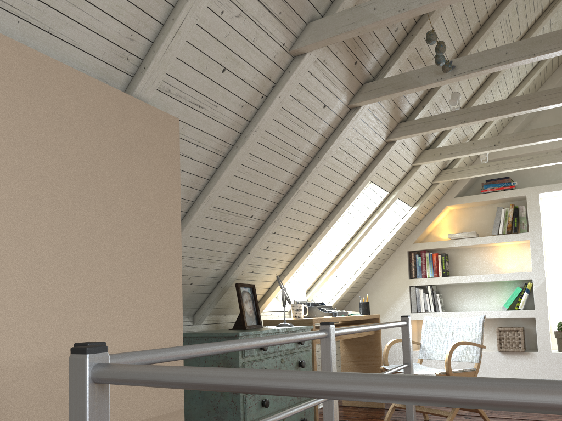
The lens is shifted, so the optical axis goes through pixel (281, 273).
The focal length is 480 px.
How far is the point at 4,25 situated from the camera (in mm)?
1203

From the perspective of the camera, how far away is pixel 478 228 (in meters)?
4.46

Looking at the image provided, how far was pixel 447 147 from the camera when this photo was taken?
3.33 meters

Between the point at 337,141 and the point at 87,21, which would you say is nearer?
the point at 87,21

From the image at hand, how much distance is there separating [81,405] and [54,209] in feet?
2.77

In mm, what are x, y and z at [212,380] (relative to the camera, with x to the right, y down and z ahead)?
(-66, 103, 460)

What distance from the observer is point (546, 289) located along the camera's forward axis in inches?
157

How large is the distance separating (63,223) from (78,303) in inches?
8.4

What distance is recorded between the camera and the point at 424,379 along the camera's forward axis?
0.37 meters

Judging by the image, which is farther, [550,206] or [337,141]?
[550,206]

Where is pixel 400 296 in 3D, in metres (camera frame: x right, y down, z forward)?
(1.14, 0.22, 4.59)

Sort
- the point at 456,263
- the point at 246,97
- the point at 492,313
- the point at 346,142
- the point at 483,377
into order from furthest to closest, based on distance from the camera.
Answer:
1. the point at 456,263
2. the point at 492,313
3. the point at 346,142
4. the point at 246,97
5. the point at 483,377

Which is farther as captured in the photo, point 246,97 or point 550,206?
point 550,206

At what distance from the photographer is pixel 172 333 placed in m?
1.59

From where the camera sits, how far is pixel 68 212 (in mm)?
1280

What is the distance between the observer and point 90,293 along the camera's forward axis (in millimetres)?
1321

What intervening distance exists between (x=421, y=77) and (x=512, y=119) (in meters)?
2.41

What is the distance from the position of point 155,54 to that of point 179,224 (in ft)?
1.75

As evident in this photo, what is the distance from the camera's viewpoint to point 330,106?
2330 millimetres

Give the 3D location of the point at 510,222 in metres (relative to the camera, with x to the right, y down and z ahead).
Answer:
(1.97, -0.43, 4.16)

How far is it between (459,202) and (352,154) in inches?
77.7

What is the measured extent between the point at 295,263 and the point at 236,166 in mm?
1244

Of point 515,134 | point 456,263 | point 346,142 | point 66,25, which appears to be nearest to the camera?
point 66,25
